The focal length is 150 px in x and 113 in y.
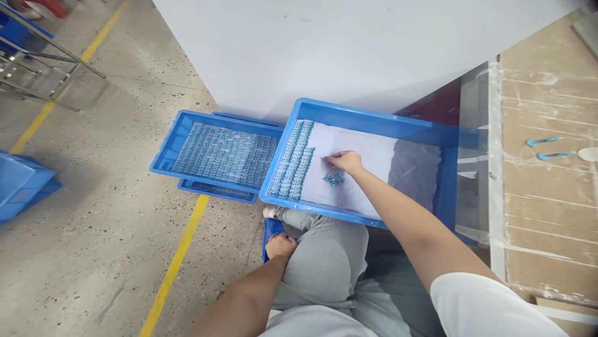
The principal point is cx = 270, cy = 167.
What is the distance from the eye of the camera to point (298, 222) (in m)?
0.605

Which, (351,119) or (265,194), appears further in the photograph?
(351,119)

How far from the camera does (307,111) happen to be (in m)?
0.522

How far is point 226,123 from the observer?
0.793m

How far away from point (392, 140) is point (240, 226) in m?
1.001

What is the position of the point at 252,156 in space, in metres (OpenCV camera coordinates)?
(-0.099, -0.080, 0.785)

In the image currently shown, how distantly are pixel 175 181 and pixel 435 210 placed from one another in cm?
135.8

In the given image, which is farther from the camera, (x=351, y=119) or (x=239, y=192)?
(x=239, y=192)

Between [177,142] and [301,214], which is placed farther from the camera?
[177,142]

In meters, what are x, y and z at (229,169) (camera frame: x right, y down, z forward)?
(-0.215, 0.013, 0.774)

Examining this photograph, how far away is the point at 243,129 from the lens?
2.635 feet

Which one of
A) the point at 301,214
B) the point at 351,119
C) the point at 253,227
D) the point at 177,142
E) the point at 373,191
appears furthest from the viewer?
the point at 253,227

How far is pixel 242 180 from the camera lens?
763 millimetres

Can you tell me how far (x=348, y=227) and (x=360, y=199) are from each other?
132 millimetres

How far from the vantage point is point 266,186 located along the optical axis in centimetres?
38.9

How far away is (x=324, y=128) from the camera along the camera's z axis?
53.5 cm

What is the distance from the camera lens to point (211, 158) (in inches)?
30.87

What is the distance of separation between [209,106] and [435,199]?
56.48 inches

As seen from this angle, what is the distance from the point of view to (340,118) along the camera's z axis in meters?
0.512

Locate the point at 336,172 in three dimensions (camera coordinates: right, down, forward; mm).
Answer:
(233, 23, 516)

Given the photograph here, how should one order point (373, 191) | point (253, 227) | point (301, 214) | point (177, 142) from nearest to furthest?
point (373, 191) → point (301, 214) → point (177, 142) → point (253, 227)

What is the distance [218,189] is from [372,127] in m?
0.850

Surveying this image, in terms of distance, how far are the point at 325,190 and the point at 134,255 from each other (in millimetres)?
1328
